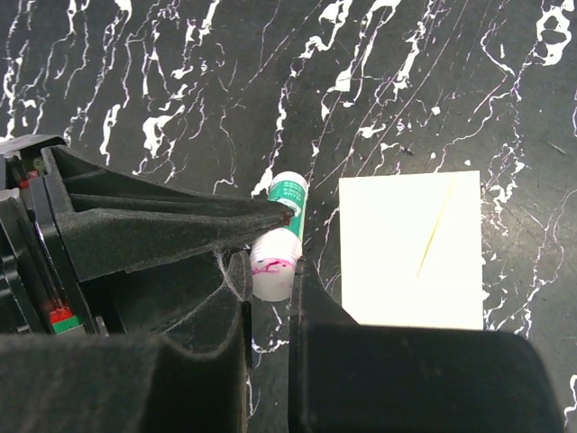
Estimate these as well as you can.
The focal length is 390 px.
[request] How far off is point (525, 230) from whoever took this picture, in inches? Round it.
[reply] It's roughly 11 inches from the lens.
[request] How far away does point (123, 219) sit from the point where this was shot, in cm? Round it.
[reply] Approximately 12 centimeters.
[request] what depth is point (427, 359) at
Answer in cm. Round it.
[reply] About 3 centimeters from the camera.
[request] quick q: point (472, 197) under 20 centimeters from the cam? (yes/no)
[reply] no
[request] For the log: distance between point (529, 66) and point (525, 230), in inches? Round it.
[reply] The distance is about 5 inches.
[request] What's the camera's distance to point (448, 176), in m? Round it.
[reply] Around 0.30 meters.
